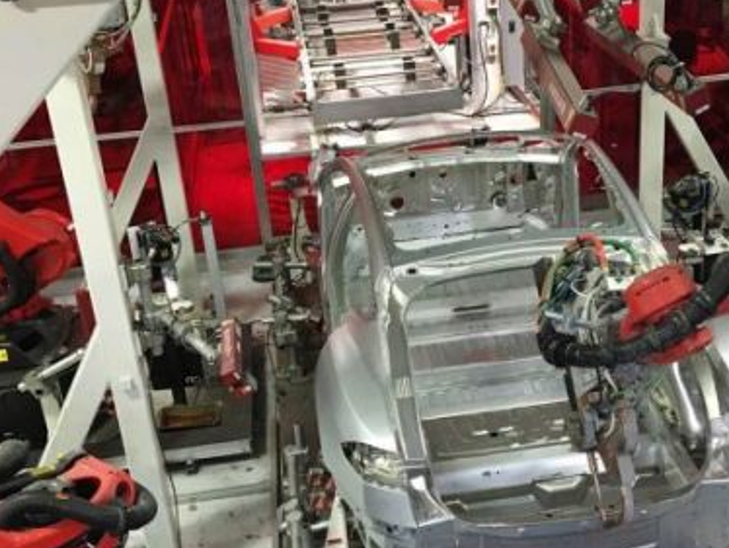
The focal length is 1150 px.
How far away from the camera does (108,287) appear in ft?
15.7

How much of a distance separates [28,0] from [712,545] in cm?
317

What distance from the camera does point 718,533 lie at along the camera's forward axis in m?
4.13

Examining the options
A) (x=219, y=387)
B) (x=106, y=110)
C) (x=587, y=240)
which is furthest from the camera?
(x=106, y=110)

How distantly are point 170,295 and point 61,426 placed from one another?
3.15 ft

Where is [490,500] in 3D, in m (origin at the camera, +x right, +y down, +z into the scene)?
(0.50, 0.91, 4.57)

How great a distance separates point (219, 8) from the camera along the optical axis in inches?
348

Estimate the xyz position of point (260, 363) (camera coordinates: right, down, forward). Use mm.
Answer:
(-644, 560, 7217)

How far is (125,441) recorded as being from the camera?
200 inches

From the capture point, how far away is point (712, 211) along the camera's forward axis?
6.57 meters

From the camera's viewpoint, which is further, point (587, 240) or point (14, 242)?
point (14, 242)

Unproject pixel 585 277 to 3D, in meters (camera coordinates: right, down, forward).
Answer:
(0.66, 0.01, 3.42)

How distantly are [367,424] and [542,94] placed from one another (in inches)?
118

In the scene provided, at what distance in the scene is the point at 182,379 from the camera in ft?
21.8

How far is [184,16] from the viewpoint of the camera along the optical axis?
8806 millimetres

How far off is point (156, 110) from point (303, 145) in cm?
315

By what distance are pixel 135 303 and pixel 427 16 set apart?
217 inches

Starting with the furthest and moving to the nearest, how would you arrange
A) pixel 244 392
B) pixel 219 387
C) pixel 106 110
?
1. pixel 106 110
2. pixel 219 387
3. pixel 244 392

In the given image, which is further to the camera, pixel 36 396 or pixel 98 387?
pixel 36 396

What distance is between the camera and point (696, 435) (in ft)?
14.0

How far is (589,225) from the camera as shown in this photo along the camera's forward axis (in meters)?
5.39

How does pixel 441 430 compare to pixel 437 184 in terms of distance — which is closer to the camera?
pixel 441 430

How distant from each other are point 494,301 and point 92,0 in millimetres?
3698
